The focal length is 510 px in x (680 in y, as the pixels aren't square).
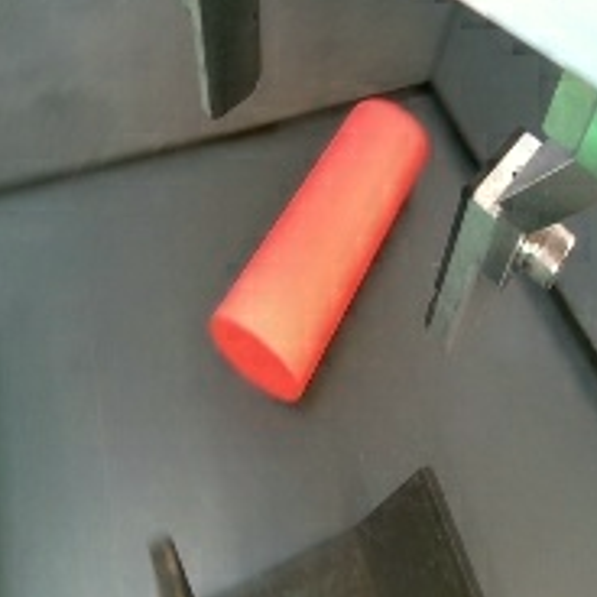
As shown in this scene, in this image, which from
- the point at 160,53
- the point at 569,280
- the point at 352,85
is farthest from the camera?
the point at 352,85

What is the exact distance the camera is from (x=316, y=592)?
0.210m

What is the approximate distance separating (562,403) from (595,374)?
26 millimetres

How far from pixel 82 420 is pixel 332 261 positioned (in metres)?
0.135

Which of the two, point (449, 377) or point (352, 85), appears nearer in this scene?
point (449, 377)

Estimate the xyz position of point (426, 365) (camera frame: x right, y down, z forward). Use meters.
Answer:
(0.068, 0.026, 0.270)

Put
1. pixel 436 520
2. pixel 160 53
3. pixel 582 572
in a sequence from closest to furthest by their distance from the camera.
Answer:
pixel 436 520 → pixel 582 572 → pixel 160 53

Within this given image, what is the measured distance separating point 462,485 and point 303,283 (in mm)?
104

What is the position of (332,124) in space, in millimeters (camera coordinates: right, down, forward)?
(24, -90, 352)

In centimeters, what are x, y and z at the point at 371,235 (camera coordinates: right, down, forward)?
(3.9, -2.5, 27.2)

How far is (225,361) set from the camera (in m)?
0.264

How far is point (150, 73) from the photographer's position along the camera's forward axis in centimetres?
31.5

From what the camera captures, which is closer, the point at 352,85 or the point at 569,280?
the point at 569,280

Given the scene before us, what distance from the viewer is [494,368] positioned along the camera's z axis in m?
0.271

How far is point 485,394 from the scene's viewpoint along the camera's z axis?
0.263 m

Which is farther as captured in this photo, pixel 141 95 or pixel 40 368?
pixel 141 95

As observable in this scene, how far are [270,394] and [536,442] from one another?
134 mm

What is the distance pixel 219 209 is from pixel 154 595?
168mm

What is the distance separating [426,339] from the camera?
27.8 centimetres

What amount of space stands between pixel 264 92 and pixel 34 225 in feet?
0.512

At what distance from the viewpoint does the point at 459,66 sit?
35.5cm

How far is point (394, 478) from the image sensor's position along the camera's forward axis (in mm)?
241

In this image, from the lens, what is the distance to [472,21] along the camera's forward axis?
0.354m
